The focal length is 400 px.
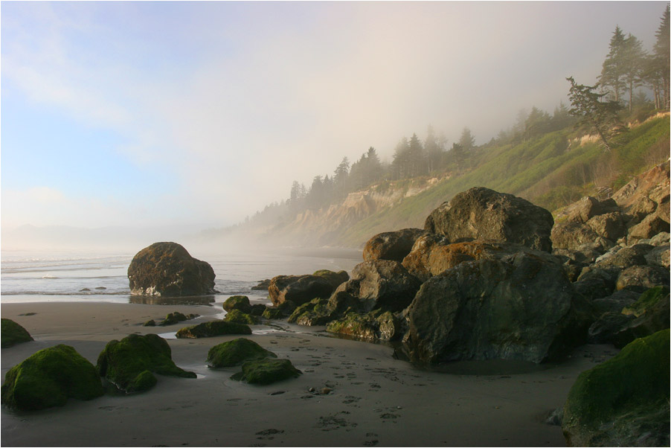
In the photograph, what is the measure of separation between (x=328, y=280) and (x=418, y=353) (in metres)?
8.67

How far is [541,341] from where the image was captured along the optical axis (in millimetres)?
6918

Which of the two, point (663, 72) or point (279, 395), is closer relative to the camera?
point (279, 395)

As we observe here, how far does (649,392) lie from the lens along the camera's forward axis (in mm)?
3650

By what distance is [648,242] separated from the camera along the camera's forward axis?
18094 mm

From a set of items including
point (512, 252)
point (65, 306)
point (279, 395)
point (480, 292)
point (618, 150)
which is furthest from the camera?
point (618, 150)

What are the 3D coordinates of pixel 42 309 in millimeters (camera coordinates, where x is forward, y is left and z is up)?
(13688, 9963, -2899)

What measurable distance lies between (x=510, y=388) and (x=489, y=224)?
8.78 m

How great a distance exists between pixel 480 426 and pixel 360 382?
2048 millimetres

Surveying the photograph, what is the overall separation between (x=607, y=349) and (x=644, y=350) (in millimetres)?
4454

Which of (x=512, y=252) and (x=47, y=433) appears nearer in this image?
(x=47, y=433)

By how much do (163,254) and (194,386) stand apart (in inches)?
620

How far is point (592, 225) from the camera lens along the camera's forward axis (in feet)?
76.2

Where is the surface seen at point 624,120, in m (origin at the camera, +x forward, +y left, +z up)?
(48.34, -34.74, 12.47)

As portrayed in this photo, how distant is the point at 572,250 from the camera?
67.7 ft

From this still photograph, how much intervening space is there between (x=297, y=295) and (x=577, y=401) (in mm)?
11562

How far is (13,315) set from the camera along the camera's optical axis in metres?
12.3

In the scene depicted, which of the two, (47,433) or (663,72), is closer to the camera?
(47,433)

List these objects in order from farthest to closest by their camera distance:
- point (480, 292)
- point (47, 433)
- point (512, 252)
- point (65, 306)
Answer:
point (65, 306) > point (512, 252) > point (480, 292) > point (47, 433)

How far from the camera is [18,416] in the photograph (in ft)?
14.3

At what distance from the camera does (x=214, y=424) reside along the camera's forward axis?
13.7ft

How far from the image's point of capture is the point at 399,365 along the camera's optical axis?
280 inches

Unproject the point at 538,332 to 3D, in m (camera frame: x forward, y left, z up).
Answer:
(6.98, -3.53, -1.88)
